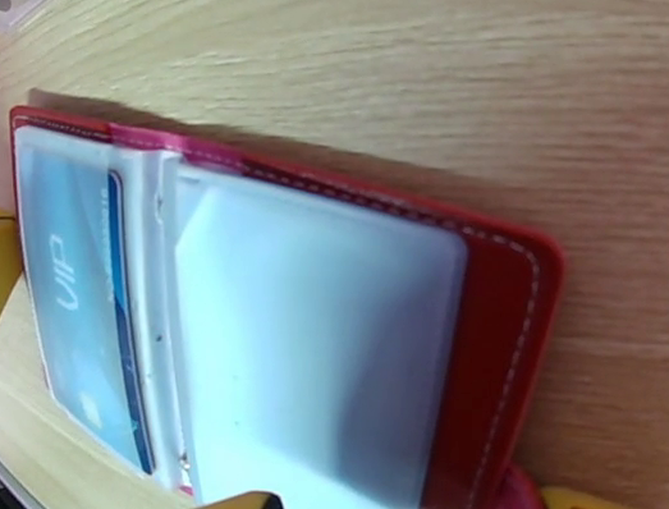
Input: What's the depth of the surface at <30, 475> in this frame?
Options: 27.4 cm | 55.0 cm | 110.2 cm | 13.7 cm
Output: 27.4 cm
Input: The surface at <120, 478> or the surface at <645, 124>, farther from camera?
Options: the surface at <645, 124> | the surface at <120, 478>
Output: the surface at <120, 478>
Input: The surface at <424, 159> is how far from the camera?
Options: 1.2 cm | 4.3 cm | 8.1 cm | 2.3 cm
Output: 8.1 cm
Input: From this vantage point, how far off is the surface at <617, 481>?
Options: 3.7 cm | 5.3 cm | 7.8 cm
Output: 7.8 cm
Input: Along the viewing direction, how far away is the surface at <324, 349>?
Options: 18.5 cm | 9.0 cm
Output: 9.0 cm
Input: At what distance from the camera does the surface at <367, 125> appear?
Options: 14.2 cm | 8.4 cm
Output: 8.4 cm
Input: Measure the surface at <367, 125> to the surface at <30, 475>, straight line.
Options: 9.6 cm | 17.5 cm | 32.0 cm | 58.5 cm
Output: 32.0 cm
